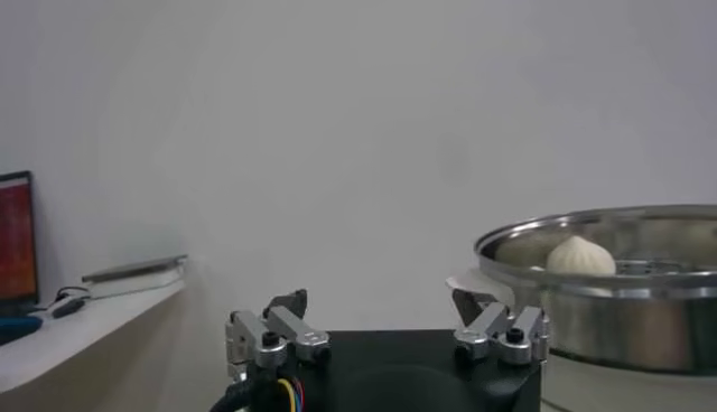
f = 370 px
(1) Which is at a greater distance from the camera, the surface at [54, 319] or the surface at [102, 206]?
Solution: The surface at [102, 206].
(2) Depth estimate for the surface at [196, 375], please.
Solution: About 68.3cm.
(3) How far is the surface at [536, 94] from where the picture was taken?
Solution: About 63.5cm.
